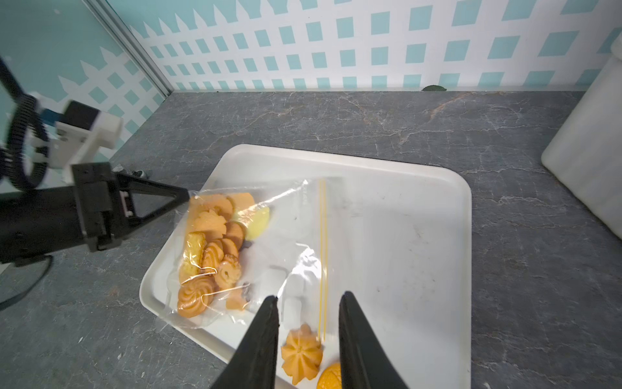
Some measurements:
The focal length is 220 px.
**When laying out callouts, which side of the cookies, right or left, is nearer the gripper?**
right

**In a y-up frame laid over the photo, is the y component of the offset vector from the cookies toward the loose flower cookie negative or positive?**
negative

